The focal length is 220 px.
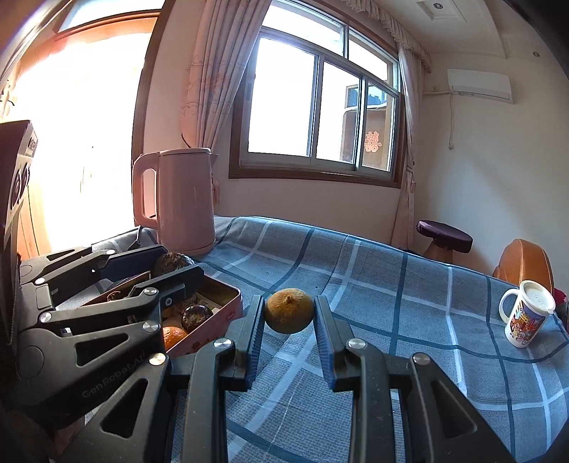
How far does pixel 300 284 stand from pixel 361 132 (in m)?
1.75

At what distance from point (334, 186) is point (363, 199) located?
1.314 feet

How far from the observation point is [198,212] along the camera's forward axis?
433mm

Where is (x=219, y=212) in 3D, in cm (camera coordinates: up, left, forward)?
(18.8, 38.4, 119.3)

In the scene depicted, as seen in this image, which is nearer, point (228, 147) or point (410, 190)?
point (228, 147)

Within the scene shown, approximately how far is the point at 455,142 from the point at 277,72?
1.98 m

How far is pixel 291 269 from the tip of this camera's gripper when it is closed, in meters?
0.29

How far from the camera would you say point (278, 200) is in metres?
1.38

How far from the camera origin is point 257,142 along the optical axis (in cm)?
126.4

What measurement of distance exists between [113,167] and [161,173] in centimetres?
83.3

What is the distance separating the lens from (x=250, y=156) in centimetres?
123.3

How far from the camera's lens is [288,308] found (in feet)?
0.35

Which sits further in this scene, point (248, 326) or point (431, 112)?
point (431, 112)

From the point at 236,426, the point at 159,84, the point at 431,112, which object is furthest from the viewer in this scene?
the point at 431,112

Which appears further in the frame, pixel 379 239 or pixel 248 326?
pixel 379 239

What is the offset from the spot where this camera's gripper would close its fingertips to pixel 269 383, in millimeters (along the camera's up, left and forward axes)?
(-105, 19, 62)

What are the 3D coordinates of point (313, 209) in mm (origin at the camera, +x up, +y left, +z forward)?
(259, -192, 1557)

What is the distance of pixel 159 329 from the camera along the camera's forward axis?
7.4 centimetres

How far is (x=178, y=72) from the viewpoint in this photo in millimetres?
752

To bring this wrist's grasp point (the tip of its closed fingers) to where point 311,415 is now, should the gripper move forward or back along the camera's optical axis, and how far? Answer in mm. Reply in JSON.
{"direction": "forward", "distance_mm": 28}

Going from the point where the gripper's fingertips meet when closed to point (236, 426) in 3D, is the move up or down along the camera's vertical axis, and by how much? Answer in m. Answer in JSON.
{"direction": "down", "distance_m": 0.123}

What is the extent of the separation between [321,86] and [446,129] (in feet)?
5.20

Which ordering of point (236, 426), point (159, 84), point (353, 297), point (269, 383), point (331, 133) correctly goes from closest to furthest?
point (236, 426) → point (269, 383) → point (353, 297) → point (159, 84) → point (331, 133)

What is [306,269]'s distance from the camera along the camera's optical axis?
42.0 cm

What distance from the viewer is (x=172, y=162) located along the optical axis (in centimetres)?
36.8

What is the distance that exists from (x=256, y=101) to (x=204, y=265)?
46.85 inches

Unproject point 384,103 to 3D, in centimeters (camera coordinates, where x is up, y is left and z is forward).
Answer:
(145.9, -100.7, 173.7)
